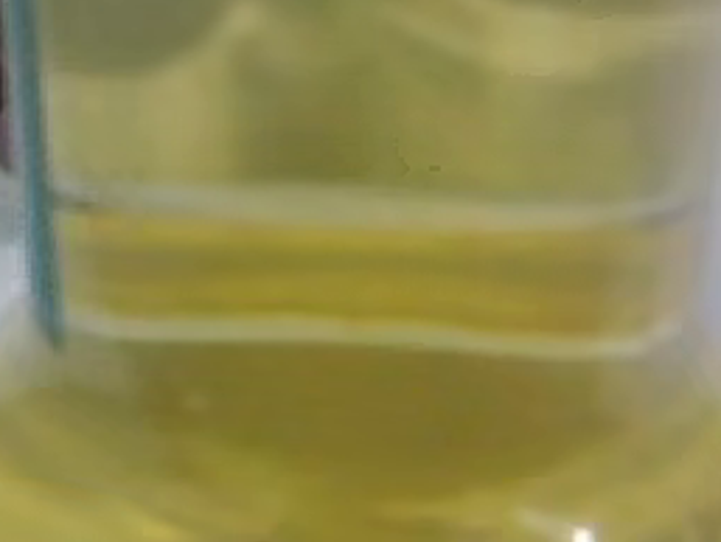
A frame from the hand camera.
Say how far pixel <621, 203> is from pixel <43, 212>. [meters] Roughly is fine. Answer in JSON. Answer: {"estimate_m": 0.14}
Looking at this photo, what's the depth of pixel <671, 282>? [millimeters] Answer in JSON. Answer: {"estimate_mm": 320}
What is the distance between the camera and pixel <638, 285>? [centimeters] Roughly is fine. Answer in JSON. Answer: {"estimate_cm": 32}
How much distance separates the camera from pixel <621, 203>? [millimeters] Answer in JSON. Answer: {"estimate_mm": 330}
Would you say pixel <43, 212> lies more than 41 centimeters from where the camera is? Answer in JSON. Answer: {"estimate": false}
